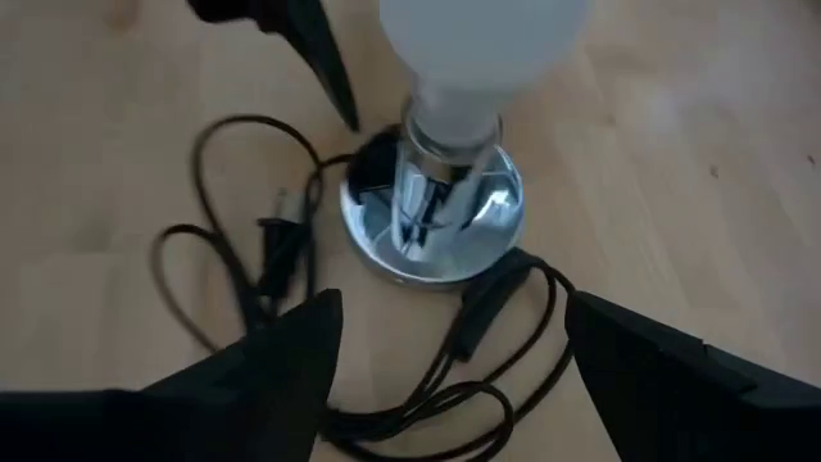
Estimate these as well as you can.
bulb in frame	true
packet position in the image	no packet in view
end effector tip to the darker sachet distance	not found
